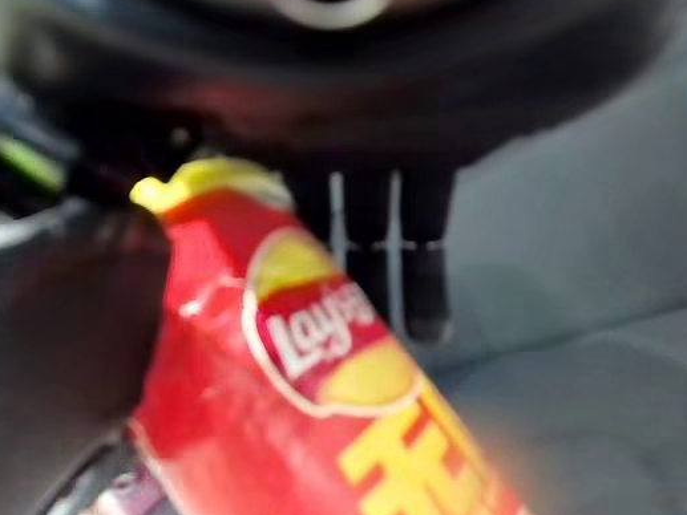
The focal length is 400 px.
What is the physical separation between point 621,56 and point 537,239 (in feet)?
1.16

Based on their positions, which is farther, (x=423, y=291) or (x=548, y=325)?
(x=548, y=325)

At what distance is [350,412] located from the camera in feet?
0.27

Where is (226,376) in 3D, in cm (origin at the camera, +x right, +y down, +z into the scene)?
(-2.4, 2.4, 8.2)

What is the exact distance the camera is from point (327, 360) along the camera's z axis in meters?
0.09

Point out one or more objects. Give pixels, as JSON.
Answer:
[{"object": "yellow lid", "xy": [223, 177]}]

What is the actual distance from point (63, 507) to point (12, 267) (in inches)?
2.41

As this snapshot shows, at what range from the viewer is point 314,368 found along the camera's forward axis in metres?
0.08

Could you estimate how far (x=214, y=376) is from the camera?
0.271 ft

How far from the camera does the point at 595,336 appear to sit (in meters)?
0.36

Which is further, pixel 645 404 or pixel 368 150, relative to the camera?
pixel 645 404

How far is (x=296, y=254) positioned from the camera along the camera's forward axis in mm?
93

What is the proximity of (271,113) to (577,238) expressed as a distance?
37.4 centimetres

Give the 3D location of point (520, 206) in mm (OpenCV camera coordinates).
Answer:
(169, -48, 381)

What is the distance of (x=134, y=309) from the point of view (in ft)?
0.27

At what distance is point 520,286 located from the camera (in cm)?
40.2

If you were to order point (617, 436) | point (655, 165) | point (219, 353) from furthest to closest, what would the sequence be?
point (655, 165) → point (617, 436) → point (219, 353)

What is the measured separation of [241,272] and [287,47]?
0.04 m
